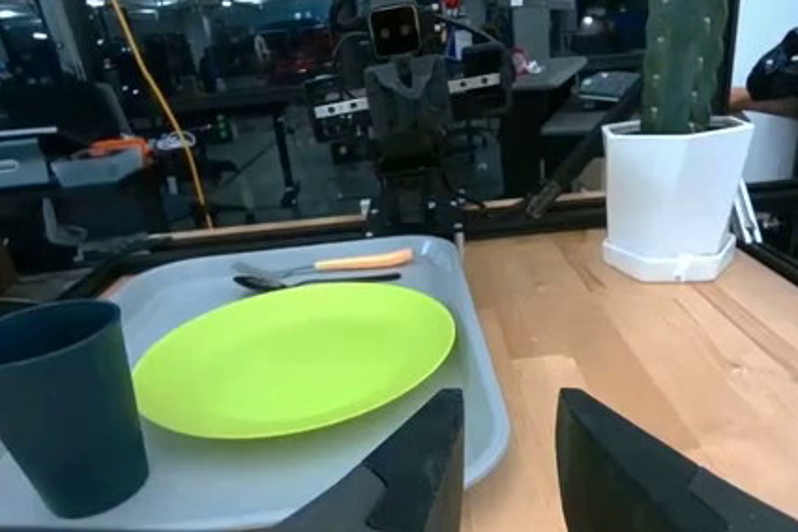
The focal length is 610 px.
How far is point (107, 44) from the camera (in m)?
3.041
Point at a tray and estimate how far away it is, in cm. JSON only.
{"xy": [225, 484], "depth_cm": 35.8}
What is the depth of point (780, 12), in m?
2.292
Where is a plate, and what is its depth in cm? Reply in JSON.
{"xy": [304, 354], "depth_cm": 49.2}
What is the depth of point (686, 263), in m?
0.565
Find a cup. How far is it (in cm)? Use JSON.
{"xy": [38, 364], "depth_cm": 29.1}
